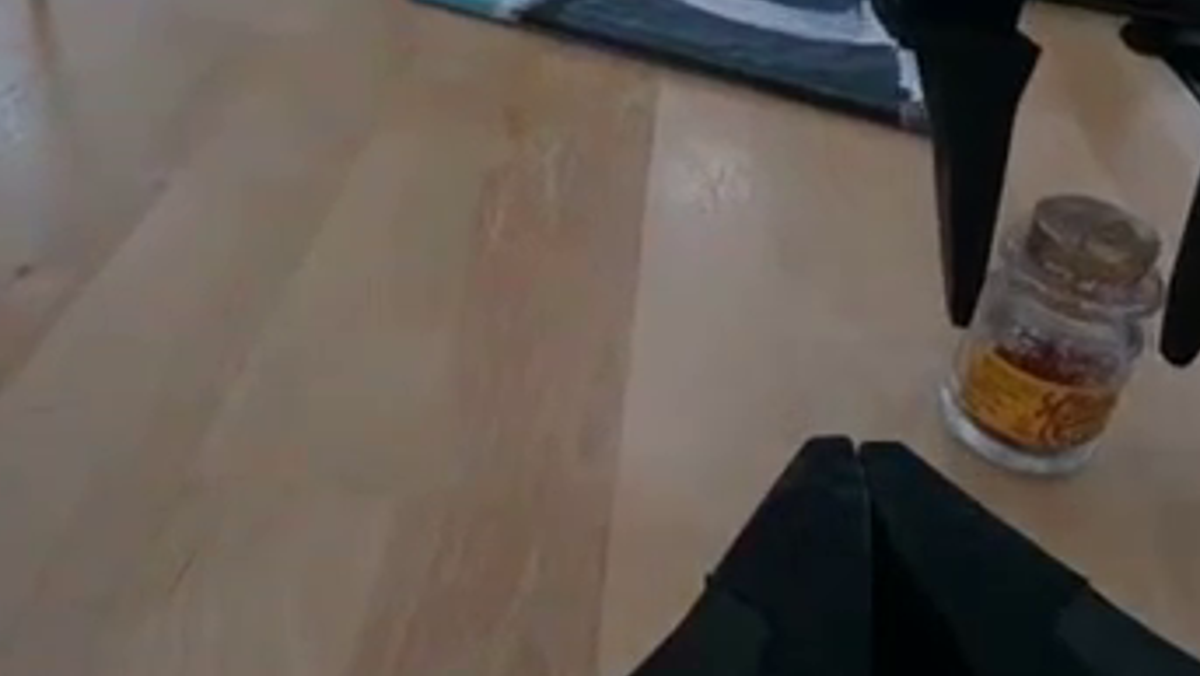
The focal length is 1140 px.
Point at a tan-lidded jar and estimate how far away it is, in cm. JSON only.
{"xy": [1072, 295], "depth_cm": 24.7}
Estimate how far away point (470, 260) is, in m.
0.301
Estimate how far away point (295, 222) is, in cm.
30.1
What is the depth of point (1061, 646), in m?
0.067
